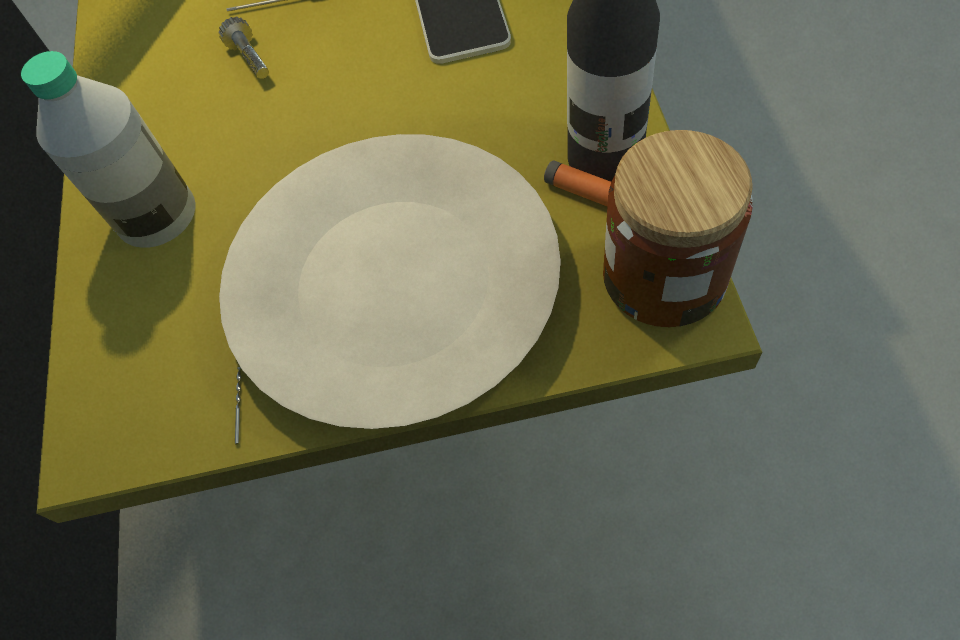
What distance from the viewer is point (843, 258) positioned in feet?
4.206

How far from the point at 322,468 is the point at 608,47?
2.824 ft

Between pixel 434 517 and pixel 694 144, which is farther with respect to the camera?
pixel 434 517

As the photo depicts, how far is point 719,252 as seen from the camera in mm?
481

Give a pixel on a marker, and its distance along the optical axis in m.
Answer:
(577, 182), 0.610 m

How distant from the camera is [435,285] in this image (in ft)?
1.946

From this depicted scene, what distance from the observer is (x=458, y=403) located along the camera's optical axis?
1.724 ft

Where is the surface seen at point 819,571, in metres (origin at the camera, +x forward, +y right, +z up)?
(1.061, 0.451, -0.334)

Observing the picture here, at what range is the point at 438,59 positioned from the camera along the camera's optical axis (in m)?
0.701

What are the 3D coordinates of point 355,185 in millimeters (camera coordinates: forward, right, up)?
(638, -99, 107)

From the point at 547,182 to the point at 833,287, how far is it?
0.813 meters

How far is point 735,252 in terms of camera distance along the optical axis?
50.1cm

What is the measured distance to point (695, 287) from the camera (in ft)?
1.674

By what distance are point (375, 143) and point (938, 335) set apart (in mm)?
970

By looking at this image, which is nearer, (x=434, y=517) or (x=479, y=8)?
(x=479, y=8)

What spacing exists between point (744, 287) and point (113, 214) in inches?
38.17

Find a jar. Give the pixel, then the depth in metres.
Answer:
[675,226], 0.467 metres

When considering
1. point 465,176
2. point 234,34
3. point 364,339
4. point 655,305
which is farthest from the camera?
point 234,34

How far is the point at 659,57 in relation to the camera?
5.018 ft
